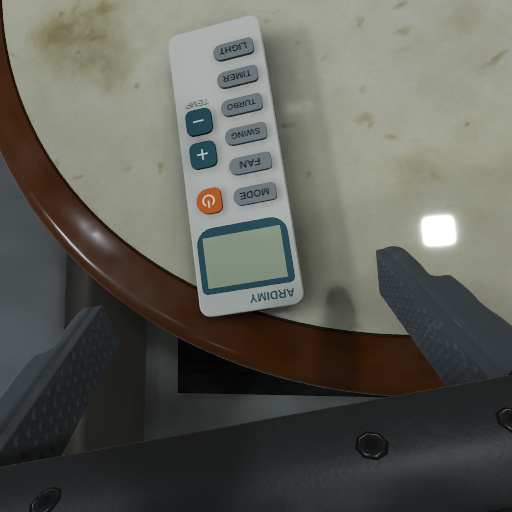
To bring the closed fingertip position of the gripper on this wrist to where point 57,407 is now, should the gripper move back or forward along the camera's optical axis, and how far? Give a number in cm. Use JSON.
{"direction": "back", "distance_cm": 4.2}

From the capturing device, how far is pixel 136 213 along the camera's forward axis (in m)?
0.23

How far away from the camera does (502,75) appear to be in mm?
200

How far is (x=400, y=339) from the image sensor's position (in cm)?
19.2

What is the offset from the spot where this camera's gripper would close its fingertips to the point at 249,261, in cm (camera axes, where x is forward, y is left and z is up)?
(4.0, -0.2, 1.5)

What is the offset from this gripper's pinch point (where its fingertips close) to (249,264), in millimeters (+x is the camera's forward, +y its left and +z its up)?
(39, -2, 13)

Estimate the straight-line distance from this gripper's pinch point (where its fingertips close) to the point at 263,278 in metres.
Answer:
0.04

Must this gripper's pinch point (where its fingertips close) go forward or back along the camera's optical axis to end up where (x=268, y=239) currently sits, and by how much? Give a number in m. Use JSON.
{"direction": "forward", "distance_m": 0.039}

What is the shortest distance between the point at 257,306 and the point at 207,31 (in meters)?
0.16

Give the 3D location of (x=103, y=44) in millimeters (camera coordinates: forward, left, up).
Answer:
(247, 102, 141)

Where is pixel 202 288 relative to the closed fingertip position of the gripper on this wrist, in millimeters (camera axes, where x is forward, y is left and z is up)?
(42, 22, 0)

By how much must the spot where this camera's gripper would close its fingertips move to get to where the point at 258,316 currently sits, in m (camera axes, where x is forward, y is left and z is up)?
(0.055, -0.007, -0.016)

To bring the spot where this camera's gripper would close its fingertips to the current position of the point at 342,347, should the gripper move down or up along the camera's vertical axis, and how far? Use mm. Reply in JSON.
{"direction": "down", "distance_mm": 31}

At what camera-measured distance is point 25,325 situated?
45.6cm

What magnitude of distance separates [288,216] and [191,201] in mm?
54

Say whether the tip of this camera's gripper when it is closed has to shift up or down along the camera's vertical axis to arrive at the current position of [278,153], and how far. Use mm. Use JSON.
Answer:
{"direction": "up", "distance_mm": 72}

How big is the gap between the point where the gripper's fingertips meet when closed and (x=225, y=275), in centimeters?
4.3

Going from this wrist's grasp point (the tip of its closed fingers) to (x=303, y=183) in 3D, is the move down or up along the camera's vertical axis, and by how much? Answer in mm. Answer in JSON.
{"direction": "up", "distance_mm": 59}

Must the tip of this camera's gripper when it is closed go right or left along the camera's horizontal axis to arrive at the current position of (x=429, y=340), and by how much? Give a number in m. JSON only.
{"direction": "right", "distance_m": 0.055}

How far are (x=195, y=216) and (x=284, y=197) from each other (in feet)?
0.16
